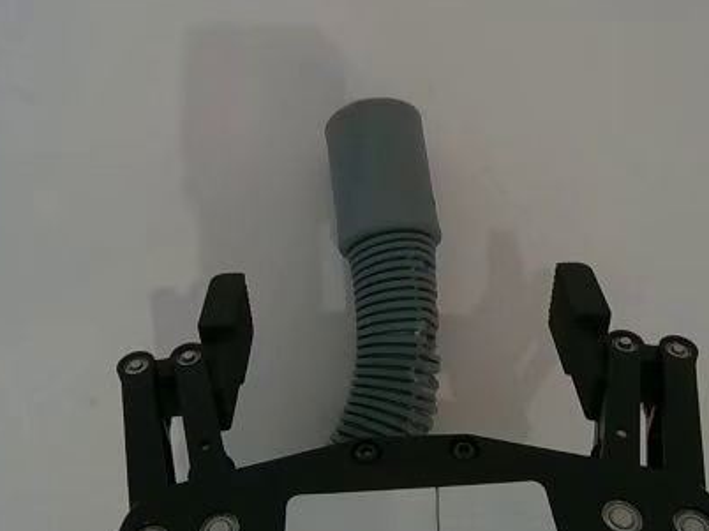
- Hey, which is nearer the camera, the surface at (574, 524) or the surface at (514, 110)?
= surface at (574, 524)
- distance camera the surface at (103, 274)
(in inches) A rough figure will do. Just the number.
= 8
- Please give distance of the surface at (482, 34) from the surface at (11, 214). (in inches) A rough figure will do. Just the number.
= 6
- At what distance from the camera does the surface at (482, 34) appear, in inches? A rough figure will do. Just the number.
= 9
- depth from camera for the surface at (22, 80)
(in inches) A rough figure will do. Just the number.
= 8
